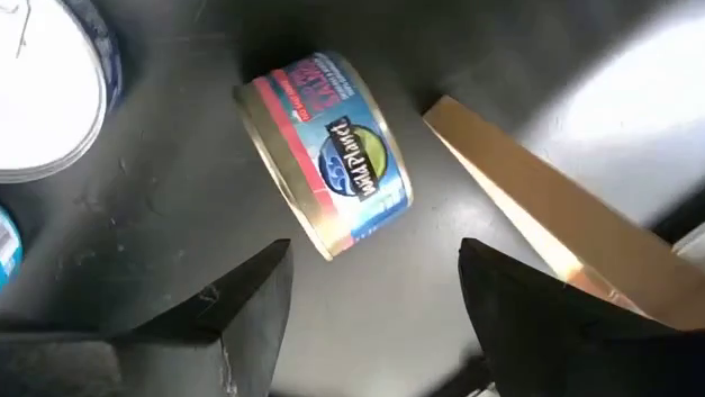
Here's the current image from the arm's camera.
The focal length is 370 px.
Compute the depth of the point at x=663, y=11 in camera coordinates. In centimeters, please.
about 22cm
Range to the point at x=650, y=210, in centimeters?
about 34cm
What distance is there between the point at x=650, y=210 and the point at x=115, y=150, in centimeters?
about 42cm
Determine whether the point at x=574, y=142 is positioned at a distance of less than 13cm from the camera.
nope
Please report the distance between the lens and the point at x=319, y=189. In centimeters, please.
about 12cm
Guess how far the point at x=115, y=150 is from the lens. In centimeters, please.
about 17cm
